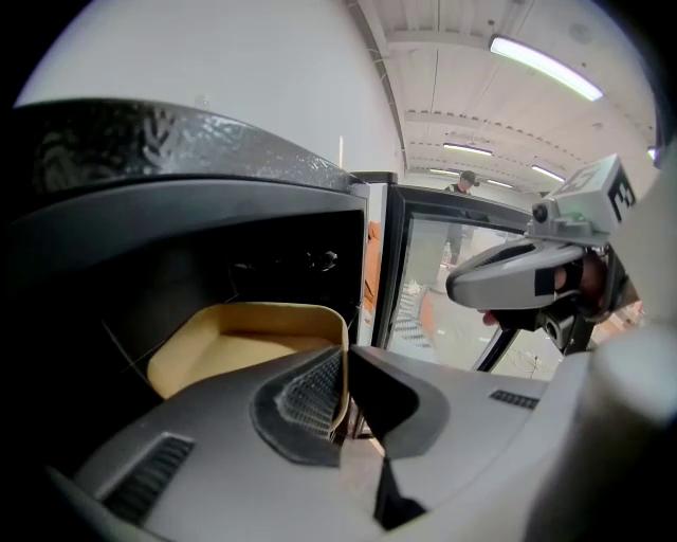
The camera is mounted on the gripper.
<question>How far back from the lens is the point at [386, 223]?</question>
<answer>7.8 inches</answer>
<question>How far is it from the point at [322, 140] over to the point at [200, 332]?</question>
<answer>33.3 inches</answer>
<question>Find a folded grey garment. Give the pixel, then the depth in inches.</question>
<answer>no folded grey garment in view</answer>
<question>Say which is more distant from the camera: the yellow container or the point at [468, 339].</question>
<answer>the point at [468, 339]</answer>
